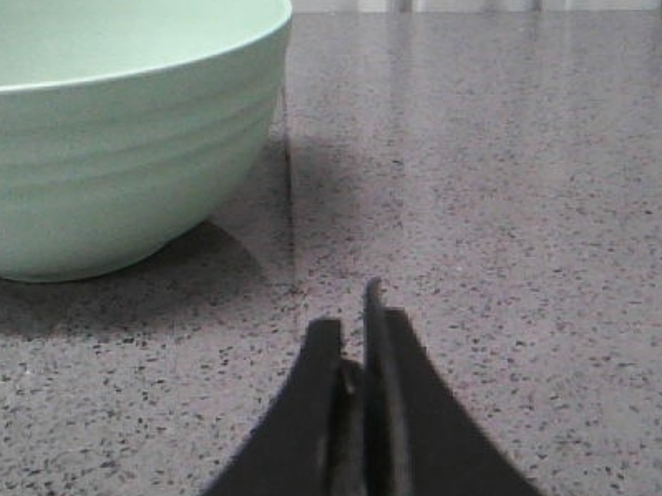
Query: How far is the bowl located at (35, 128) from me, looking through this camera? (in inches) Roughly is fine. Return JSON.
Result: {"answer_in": 10}
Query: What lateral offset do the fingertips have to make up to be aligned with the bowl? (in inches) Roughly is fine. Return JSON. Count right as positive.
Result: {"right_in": -4}
